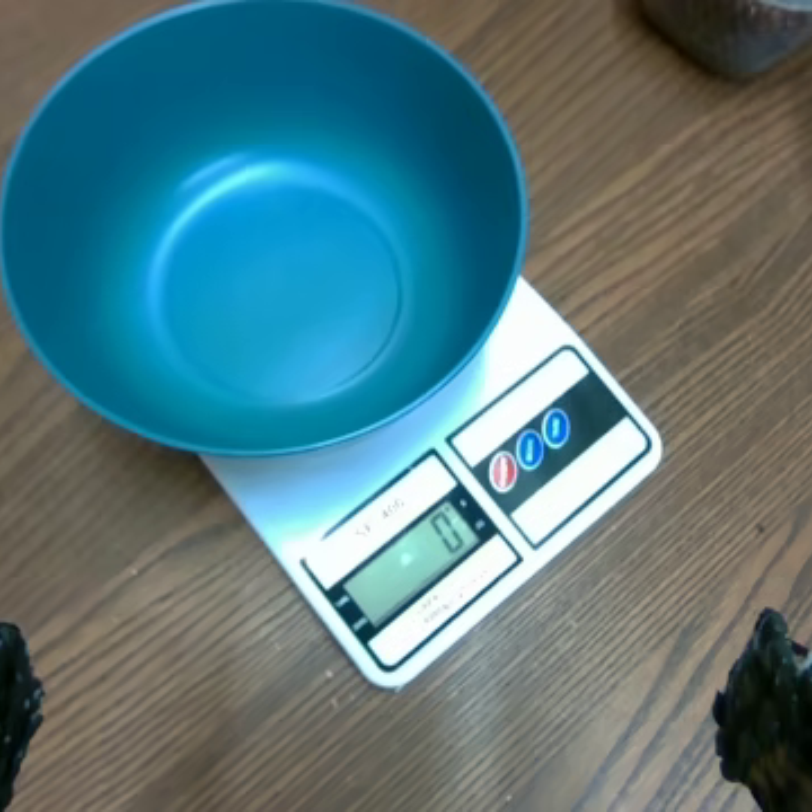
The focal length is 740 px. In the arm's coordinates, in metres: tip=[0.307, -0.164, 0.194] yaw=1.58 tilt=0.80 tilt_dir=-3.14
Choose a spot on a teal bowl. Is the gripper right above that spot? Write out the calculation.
Teal bowl: at (262, 224)
Where the gripper would land: (380, 670)
Error right in the picture ≈ -0.051 m
Error up in the picture ≈ 0.172 m
Picture right, in the arm's axes = (cos(yaw), sin(yaw)) = (cos(1.58), sin(1.58)) = (-0.009, 1.000)
Picture up, in the arm's axes = (-sin(yaw), cos(yaw)) = (-1.000, -0.009)
Move = error right × picture right + error up × picture up = -0.051 × (-0.009, 1.000) + 0.172 × (-1.000, -0.009) = (-0.172, -0.053) m
Goal = tip + move = (0.307, -0.164) + (-0.172, -0.053) = (0.135, -0.217) m
Length of the move = √((-0.172)² + (-0.053)²) = 0.180 m
Lined up (within 0.02 m)? 0.180 ≥ 0.02, so no
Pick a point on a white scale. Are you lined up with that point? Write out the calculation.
White scale: at (413, 519)
Where the gripper would land: (380, 670)
Error right in the picture ≈ 0.012 m
Error up in the picture ≈ 0.056 m
Picture right, in the arm's axes = (cos(yaw), sin(yaw)) = (cos(1.58), sin(1.58)) = (-0.009, 1.000)
Picture up, in the arm's axes = (-sin(yaw), cos(yaw)) = (-1.000, -0.009)
Move = error right × picture right + error up × picture up = 0.012 × (-0.009, 1.000) + 0.056 × (-1.000, -0.009) = (-0.056, 0.011) m
Goal = tip + move = (0.307, -0.164) + (-0.056, 0.011) = (0.251, -0.153) m
Length of the move = √((-0.056)² + 0.011²) = 0.057 m
Lined up (within 0.02 m)? 0.057 ≥ 0.02, so no
